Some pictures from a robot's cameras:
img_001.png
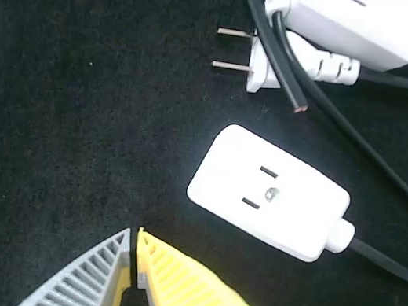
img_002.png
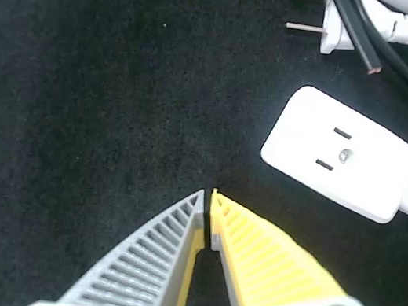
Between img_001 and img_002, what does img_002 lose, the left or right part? right
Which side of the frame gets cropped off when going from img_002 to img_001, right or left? left
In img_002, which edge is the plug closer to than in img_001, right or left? right
